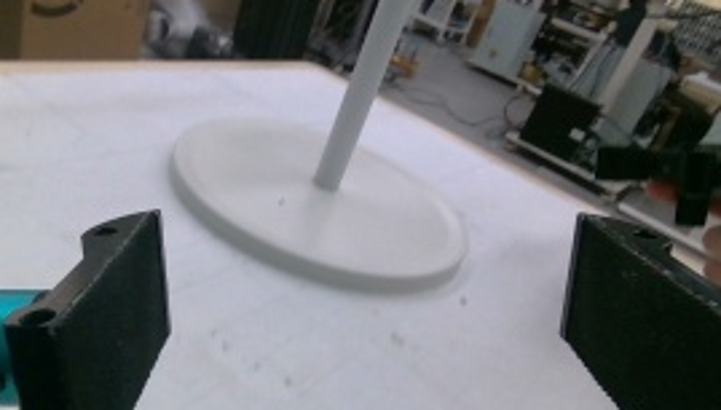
- depth of the surface at <416, 154>: 597 mm
- the surface at <625, 68> z distance from camera: 3414 mm
- the surface at <186, 274> z distance from camera: 276 mm
- Euclidean the surface at <186, 274>–the surface at <357, 274>: 92 mm
- farther one between the surface at <105, 183> and the surface at <518, 36>: the surface at <518, 36>
- distance from the surface at <625, 68> to the surface at <518, 36>: 1391 mm
- range to the surface at <357, 274>: 316 mm
- the surface at <250, 215> depth: 327 mm
